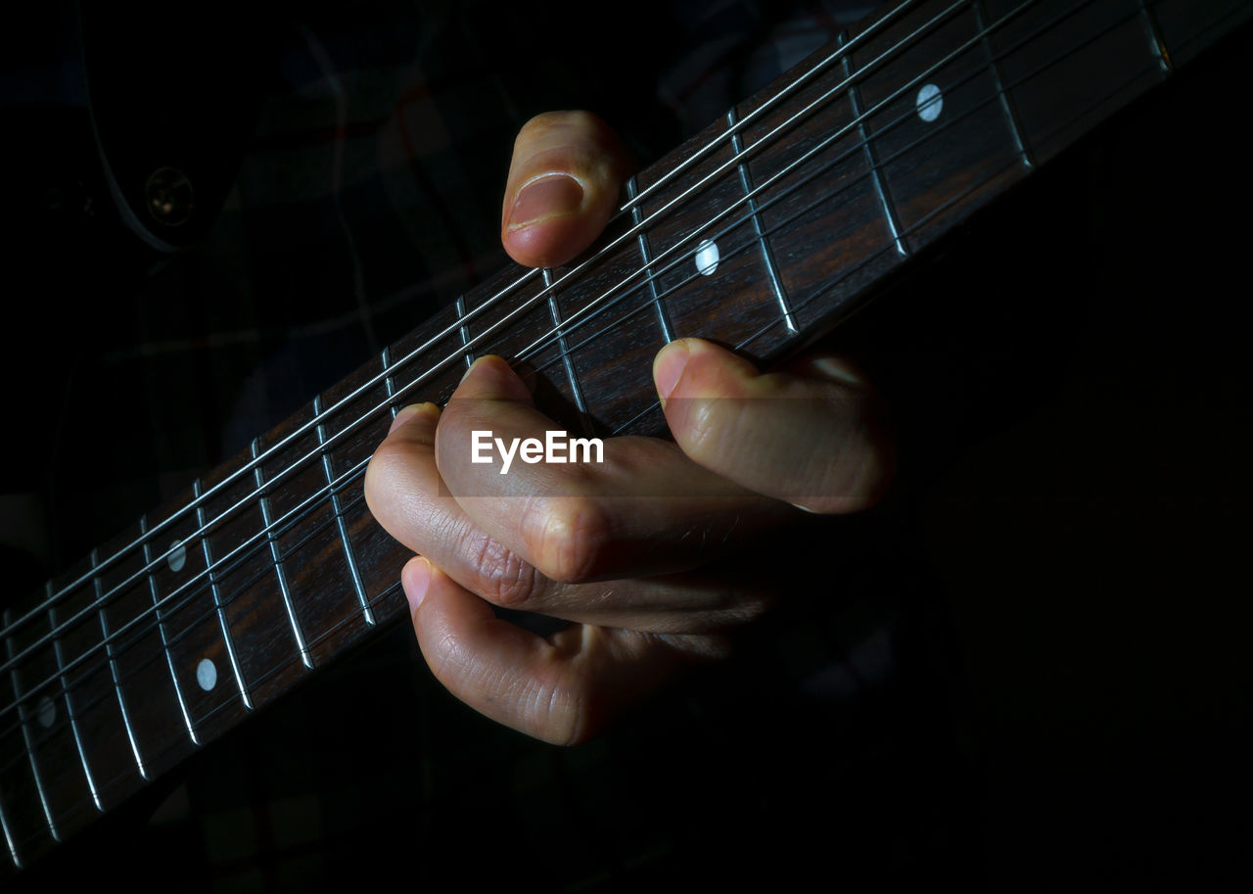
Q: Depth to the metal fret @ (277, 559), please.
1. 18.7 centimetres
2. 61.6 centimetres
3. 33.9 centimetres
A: 1
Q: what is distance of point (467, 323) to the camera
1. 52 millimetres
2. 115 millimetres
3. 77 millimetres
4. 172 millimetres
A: 4
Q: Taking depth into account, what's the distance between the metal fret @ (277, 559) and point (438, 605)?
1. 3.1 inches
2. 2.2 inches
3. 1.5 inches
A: 3
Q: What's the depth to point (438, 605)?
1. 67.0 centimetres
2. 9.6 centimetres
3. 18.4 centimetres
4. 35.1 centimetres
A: 3
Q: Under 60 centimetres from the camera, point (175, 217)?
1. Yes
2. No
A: 1
